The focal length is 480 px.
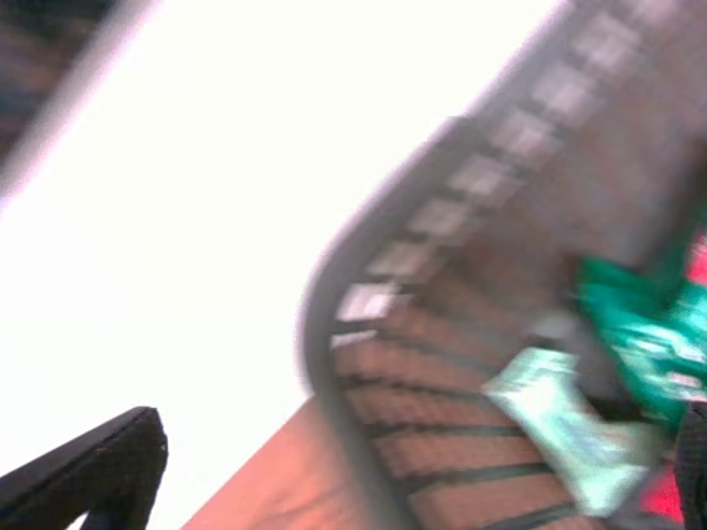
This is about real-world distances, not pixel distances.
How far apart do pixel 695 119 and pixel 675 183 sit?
48 mm

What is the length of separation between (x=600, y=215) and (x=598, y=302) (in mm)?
73

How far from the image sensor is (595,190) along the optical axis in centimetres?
35.5

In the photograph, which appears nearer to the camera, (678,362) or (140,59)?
(678,362)

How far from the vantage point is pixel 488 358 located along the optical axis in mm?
386

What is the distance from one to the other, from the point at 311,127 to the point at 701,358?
12.93 inches

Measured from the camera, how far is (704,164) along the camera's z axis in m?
0.350

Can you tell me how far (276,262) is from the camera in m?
0.414

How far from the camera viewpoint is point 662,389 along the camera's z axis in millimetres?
303

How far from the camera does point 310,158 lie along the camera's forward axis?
398 mm

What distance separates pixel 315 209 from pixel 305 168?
0.035 m

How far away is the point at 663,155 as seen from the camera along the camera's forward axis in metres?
0.348

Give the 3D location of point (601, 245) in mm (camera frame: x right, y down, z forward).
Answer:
(196, -16, 364)

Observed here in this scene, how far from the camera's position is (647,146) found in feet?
1.132

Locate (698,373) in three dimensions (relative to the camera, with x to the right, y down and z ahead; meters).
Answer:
(0.224, 0.070, 0.294)

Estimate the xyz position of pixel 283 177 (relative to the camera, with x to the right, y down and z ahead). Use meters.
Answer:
(-0.057, -0.073, 0.402)

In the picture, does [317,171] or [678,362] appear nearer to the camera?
[678,362]

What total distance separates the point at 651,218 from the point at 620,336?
105 millimetres

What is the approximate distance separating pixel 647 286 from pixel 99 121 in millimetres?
464

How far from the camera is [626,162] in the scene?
34.8 centimetres
